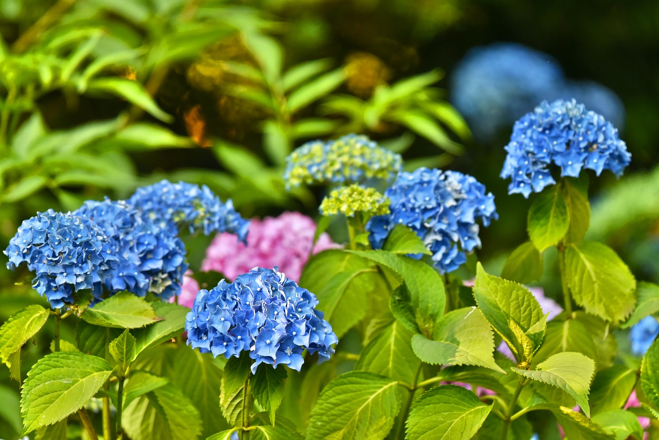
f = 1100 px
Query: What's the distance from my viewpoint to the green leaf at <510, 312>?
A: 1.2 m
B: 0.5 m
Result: A
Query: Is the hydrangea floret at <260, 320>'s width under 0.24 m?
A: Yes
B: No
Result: A
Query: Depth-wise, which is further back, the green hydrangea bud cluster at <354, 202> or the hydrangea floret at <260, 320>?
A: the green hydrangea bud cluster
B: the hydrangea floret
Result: A
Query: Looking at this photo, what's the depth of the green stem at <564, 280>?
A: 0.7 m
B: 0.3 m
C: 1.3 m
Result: C
